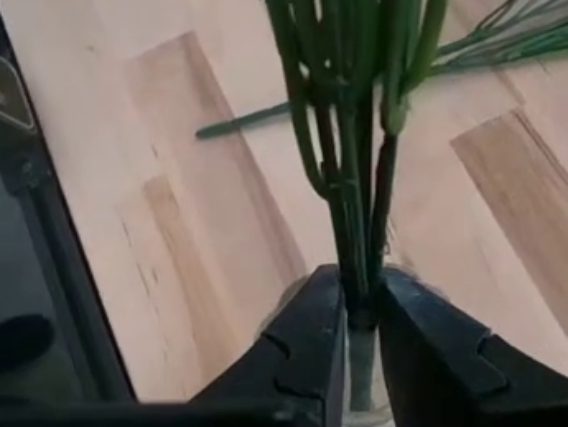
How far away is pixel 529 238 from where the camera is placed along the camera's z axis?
0.777 feet

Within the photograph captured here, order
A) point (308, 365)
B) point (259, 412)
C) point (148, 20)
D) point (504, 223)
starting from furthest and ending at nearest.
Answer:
point (148, 20) > point (504, 223) > point (308, 365) > point (259, 412)

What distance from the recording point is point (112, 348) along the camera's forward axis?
0.835 feet

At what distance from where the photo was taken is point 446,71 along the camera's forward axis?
10.26 inches

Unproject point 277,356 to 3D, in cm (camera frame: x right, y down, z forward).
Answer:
(-0.1, 1.8, 6.9)

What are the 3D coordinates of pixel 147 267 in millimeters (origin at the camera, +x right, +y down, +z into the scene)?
(-65, 26, 261)

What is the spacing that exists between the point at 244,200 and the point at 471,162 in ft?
0.363

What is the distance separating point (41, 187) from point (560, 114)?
0.261 meters

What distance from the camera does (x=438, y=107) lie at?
0.258m

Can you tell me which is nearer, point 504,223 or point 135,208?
point 504,223

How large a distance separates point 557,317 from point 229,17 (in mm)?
221

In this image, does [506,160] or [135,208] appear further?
[135,208]

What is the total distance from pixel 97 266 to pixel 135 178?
46 mm

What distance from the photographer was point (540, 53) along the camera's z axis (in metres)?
0.256

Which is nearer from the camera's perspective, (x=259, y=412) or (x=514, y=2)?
(x=259, y=412)

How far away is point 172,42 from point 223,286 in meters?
0.135

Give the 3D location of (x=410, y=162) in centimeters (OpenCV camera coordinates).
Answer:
(6.1, -2.5, 25.4)

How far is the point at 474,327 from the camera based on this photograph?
0.076 meters

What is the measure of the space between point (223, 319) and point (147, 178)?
0.264ft

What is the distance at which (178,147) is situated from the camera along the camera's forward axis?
0.898 feet

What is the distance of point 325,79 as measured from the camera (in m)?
0.084

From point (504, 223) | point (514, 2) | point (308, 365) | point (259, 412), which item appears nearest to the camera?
point (259, 412)

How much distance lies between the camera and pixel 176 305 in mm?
254
